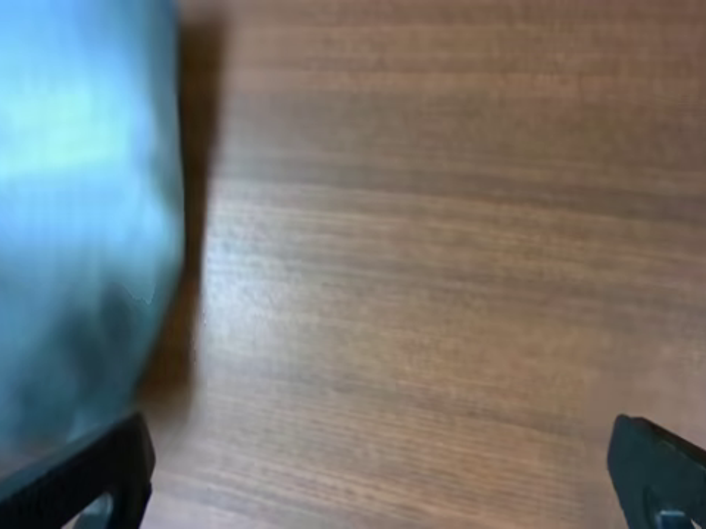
Would the clothes at pixel (28, 221) remain out ahead of the end effector after it moves 32 centimeters forward?
1: Yes
2: No
2
Need the left-right offset of the clothes at pixel (28, 221) wrt the fingertips.
1: left 21.3 centimeters
2: right 21.3 centimeters
1
